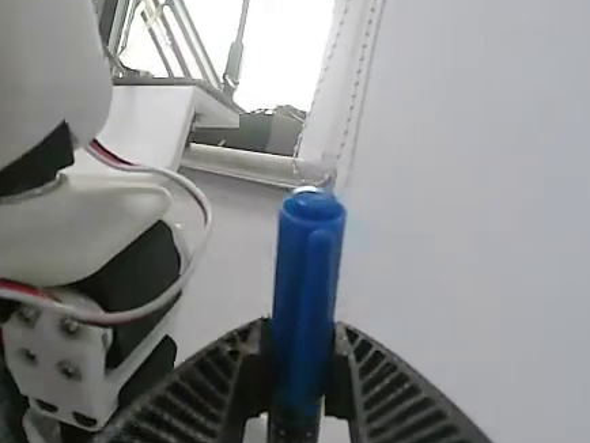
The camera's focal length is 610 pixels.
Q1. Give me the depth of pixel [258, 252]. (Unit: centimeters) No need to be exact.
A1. About 68 centimeters from the camera.

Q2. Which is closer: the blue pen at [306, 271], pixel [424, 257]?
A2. The blue pen at [306, 271] is the nearer one.

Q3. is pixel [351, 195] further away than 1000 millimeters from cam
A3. No.

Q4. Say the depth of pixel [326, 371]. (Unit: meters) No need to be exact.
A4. It's 0.12 meters away.

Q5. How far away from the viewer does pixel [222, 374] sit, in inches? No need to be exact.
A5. Its depth is about 4 inches.

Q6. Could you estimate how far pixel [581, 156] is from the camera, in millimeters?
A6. Pixel [581, 156] sits about 441 millimeters away.

